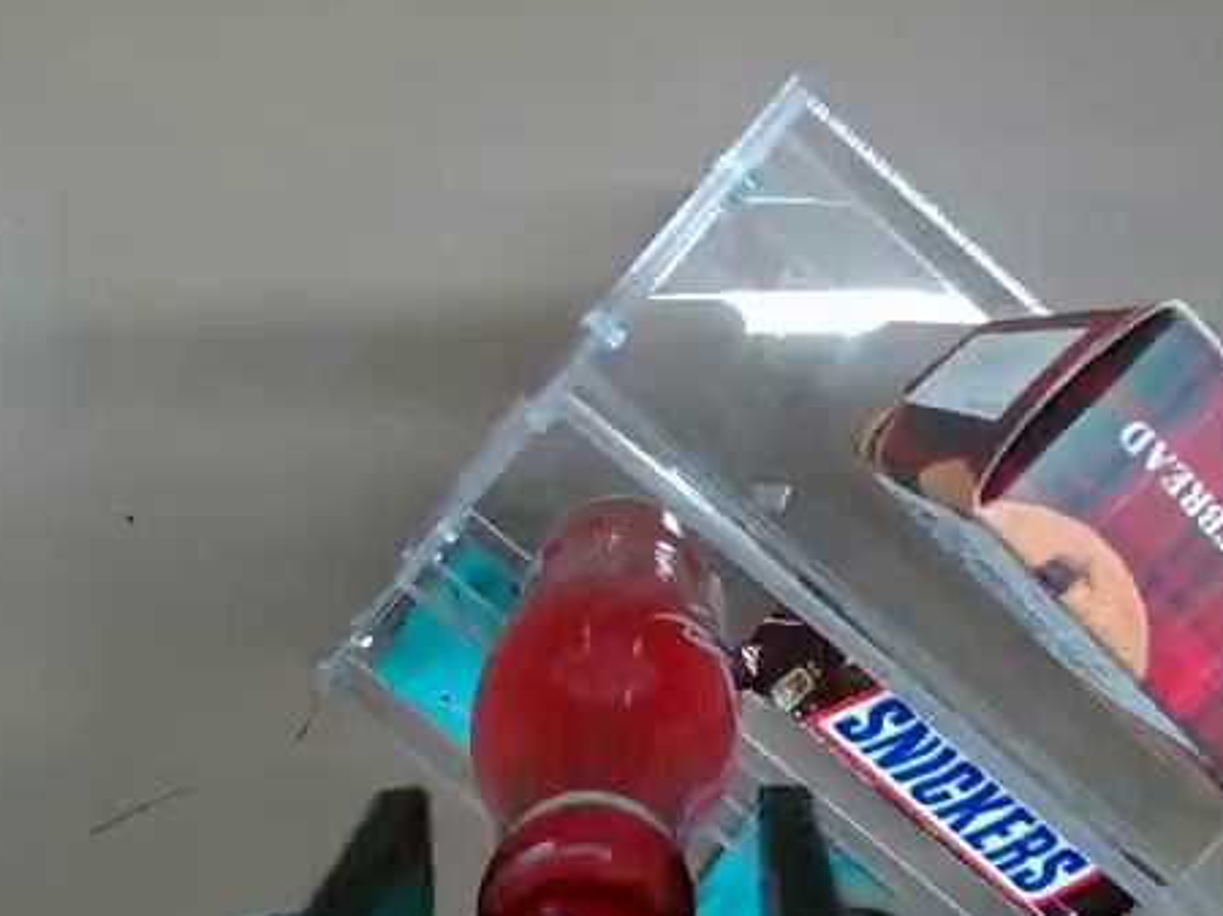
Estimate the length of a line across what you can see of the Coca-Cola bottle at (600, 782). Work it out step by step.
Real size: about 4.2 cm
Opposite edges: (476, 781), (726, 784)
Apparent size = sqrt((726 - 476)^2 + (784 - 781)^2) = 250 px
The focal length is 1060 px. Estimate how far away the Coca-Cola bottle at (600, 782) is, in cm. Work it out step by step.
Depth = focal length * real size / apparent size = 1060 * 4.2 / 250 = 17.8 cm
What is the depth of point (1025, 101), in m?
0.367
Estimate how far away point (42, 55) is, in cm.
35.7
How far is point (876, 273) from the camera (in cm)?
22.3
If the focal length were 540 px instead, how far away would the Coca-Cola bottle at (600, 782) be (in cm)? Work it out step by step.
Depth = focal length * real size / apparent size = 540 * 4.2 / 250 = 9.1 cm
